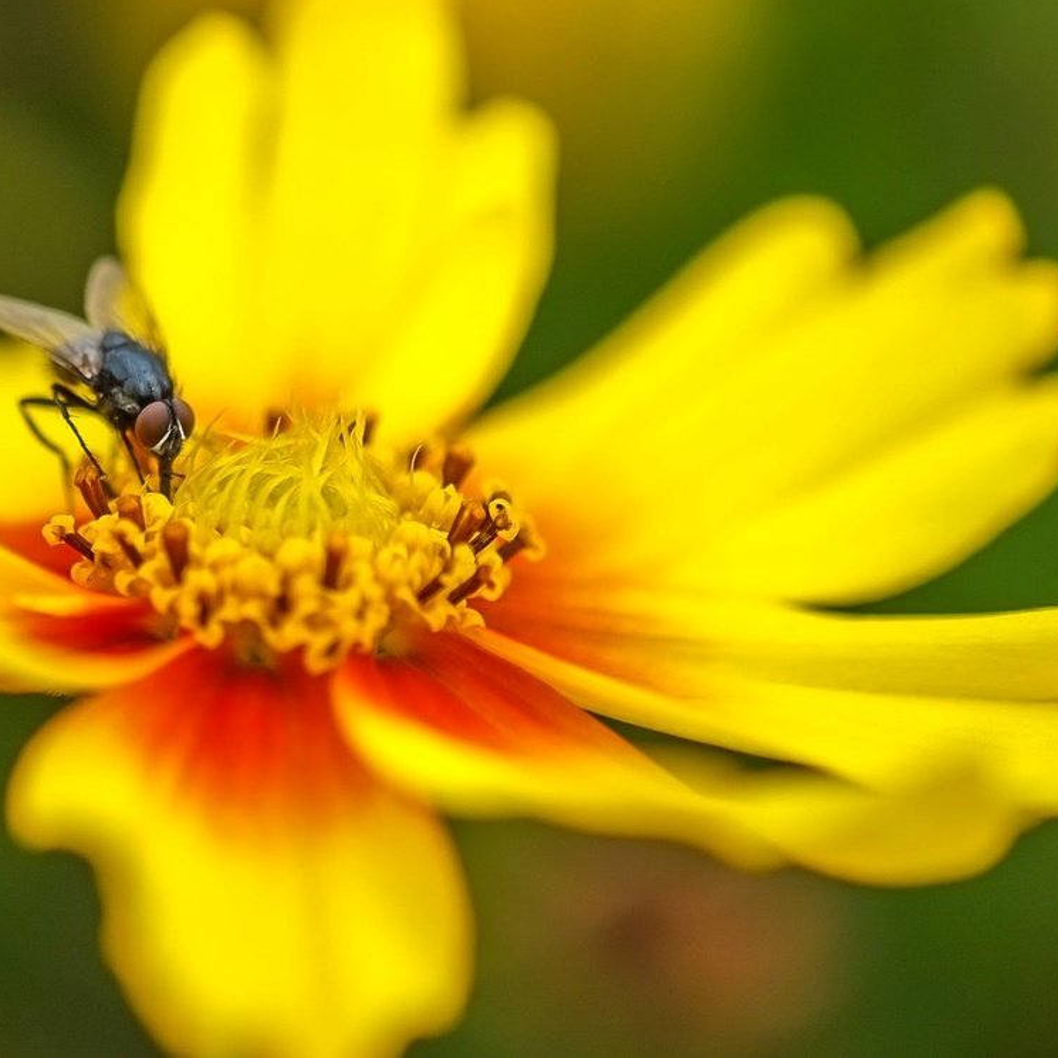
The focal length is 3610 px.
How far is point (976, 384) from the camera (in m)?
0.088
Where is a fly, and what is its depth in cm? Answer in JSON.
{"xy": [100, 369], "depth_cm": 8.7}
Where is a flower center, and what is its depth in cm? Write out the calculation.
Location: (304, 540)
Edge pixels: (50, 540), (531, 540)
Size in the image = 531 - 50 = 481 px
True size ≈ 1.1 cm
Distance = focal length · true size / size in the image = 3610 · 1.1 / 481 = 8.3 cm
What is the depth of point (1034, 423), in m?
0.085
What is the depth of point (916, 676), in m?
0.076
